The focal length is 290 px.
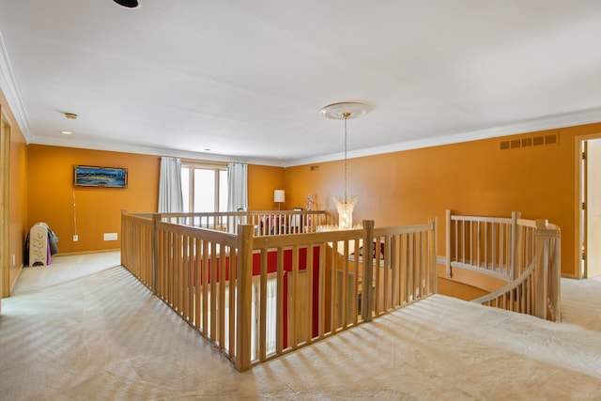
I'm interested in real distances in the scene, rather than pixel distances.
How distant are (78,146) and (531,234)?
764 centimetres

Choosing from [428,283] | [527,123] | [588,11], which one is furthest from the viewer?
[527,123]

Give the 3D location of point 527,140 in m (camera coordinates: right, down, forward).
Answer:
(3.33, -0.88, 4.31)

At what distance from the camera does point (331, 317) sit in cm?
226

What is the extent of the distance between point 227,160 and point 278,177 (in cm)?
169

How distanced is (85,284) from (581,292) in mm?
5862

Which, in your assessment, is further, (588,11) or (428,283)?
(428,283)

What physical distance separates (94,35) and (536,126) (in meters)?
5.29

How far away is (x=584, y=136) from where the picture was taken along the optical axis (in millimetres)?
3824

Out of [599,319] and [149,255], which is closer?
[599,319]

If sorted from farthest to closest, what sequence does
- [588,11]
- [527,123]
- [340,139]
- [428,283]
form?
[340,139] → [527,123] → [428,283] → [588,11]

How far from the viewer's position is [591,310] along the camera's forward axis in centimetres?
280

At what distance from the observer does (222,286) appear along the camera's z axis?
2.01 metres

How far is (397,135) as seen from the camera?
17.1 ft

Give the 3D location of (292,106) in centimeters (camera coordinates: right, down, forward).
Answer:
(-10, -116, 363)

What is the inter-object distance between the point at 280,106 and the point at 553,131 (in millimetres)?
3794

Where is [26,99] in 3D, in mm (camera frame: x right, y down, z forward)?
(-3166, -1173, 3398)

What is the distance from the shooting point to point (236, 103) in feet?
11.6

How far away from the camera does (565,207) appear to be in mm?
3963

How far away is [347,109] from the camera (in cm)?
355

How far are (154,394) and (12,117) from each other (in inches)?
149

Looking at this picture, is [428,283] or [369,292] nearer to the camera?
[369,292]

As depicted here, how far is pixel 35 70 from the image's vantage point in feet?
8.69
